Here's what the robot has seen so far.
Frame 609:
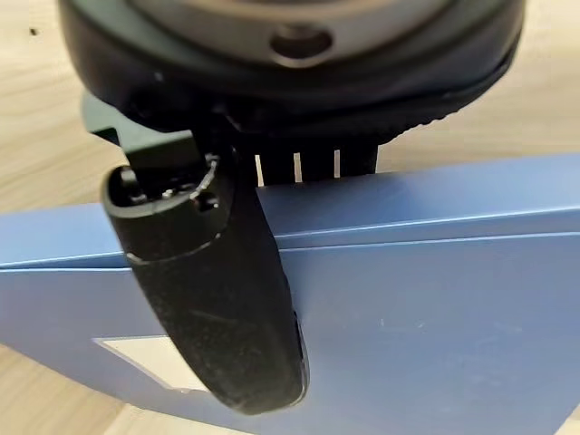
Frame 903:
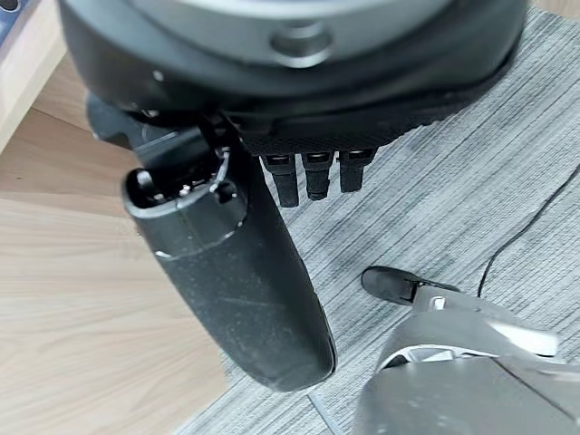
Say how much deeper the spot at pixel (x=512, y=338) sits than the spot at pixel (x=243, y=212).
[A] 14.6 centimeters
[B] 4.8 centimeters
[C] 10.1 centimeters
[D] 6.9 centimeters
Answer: [A] 14.6 centimeters
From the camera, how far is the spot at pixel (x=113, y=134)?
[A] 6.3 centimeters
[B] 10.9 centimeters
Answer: [A] 6.3 centimeters
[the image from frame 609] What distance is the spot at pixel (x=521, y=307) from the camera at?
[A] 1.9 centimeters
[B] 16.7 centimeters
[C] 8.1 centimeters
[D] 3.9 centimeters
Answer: [C] 8.1 centimeters
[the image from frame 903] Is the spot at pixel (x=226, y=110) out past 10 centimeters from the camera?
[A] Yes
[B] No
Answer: [B] No
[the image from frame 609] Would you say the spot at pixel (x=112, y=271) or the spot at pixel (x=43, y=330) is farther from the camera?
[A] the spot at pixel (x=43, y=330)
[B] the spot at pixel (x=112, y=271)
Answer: [A] the spot at pixel (x=43, y=330)
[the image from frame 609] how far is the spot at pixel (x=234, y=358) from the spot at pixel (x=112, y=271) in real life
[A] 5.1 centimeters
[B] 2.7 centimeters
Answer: [A] 5.1 centimeters
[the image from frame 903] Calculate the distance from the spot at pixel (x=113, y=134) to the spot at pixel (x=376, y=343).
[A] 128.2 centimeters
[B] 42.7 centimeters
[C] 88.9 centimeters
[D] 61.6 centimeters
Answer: [D] 61.6 centimeters
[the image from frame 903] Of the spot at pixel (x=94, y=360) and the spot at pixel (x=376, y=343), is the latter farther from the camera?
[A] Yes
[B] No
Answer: [A] Yes
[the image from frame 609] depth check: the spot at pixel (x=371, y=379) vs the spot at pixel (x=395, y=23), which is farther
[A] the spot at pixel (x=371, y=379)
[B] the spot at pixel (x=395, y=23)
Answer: [A] the spot at pixel (x=371, y=379)
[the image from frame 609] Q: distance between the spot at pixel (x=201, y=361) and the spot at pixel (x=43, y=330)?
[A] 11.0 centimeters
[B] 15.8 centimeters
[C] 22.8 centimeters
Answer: [A] 11.0 centimeters
